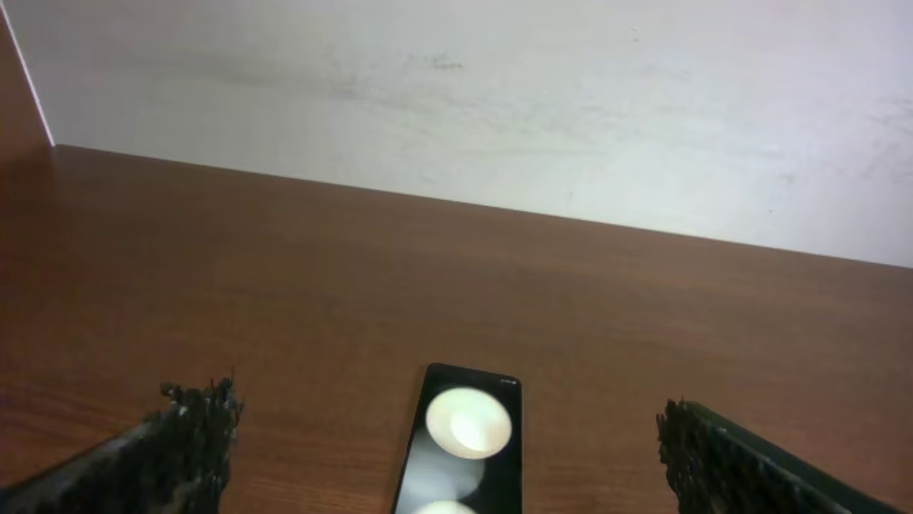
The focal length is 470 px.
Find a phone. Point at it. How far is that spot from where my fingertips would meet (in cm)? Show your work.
Where the fingertips would meet: pixel (452, 422), depth ≈ 9.5 cm
Phone: pixel (461, 477), depth ≈ 26.9 cm
Ahead = object depth - fingertip depth = 26.9 - 9.5 = 17.4 cm
Right of the fingertips ≈ 0.3 cm
Down from the fingertips ≈ 9.4 cm
Straight-line distance = sqrt(ahead^2 + right^2 + down^2) = sqrt(17.4^2 + 0.3^2 + 9.4^2) = 19.8 cm
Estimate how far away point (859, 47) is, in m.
0.505
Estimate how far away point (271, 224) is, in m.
0.508
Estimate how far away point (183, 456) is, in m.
0.080
